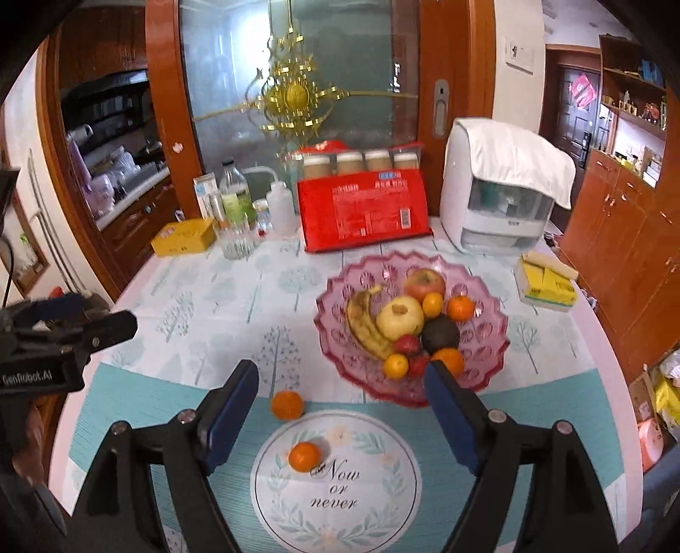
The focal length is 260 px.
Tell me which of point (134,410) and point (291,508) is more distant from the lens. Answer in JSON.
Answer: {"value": "point (134,410)"}
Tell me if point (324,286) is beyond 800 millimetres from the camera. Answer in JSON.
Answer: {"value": false}
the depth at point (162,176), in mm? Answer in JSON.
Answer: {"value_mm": 1328}
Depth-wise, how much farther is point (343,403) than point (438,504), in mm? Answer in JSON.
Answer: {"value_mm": 109}
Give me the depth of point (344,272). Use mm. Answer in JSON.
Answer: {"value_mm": 408}
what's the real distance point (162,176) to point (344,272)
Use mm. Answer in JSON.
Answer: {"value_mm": 1710}
